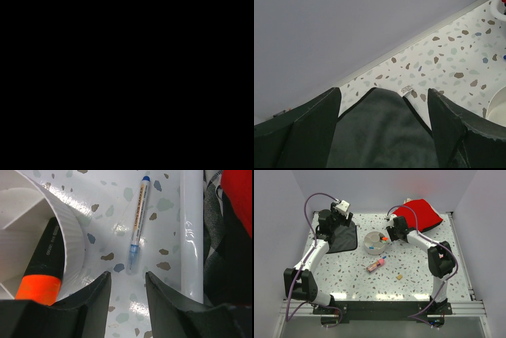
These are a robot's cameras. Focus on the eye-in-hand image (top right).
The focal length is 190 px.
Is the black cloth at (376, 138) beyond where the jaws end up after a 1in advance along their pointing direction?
yes
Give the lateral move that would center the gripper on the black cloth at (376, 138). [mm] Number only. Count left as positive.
30
